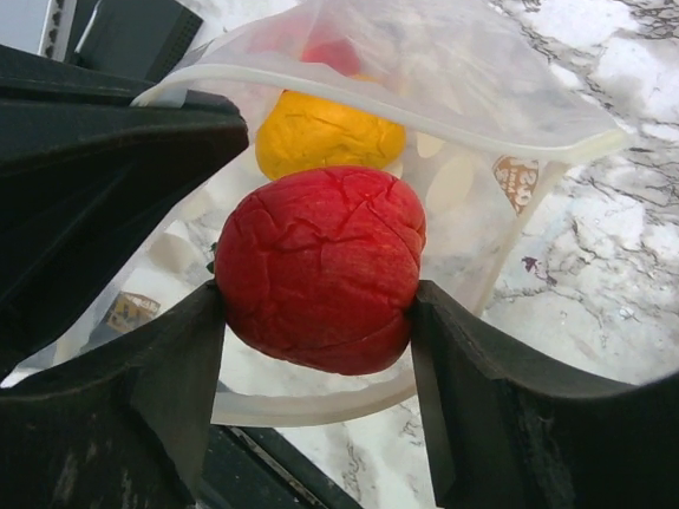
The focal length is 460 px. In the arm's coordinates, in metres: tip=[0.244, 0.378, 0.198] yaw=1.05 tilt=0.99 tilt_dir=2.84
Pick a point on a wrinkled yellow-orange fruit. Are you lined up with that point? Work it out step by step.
Wrinkled yellow-orange fruit: pixel (309, 132)
Where the gripper would land, going straight down: (325, 292)
Offset right in the image: about -0.036 m
Offset up in the image: about 0.077 m
Image right, in the arm's axes = (cos(yaw), sin(yaw)) = (cos(1.05), sin(1.05)) = (0.498, 0.867)
Image up, in the arm's axes = (-sin(yaw), cos(yaw)) = (-0.867, 0.498)
Move = offset right * image right + offset up * image up = -0.036 * (0.498, 0.867) + 0.077 * (-0.867, 0.498) = (-0.085, 0.007) m
Goal = tip + move = (0.244, 0.378) + (-0.085, 0.007) = (0.159, 0.385) m
Distance to move = sqrt((-0.085)^2 + 0.007^2) = 0.085 m
Lined up (within 0.02 m)? 0.085 >= 0.02, so no
